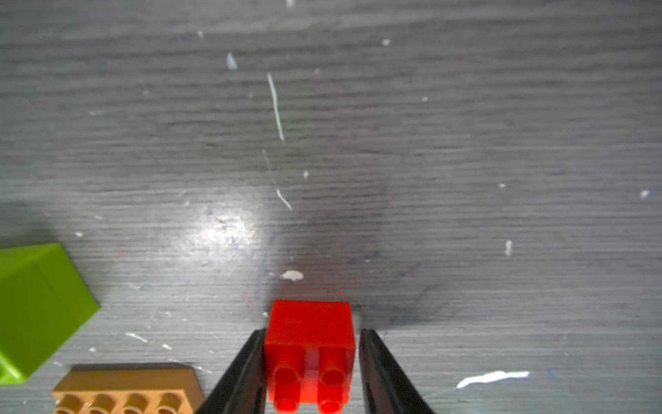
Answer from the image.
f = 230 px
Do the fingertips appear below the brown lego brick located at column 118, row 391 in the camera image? no
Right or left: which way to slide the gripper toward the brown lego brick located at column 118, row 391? left
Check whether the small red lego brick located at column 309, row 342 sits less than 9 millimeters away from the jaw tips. no
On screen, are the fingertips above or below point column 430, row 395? above
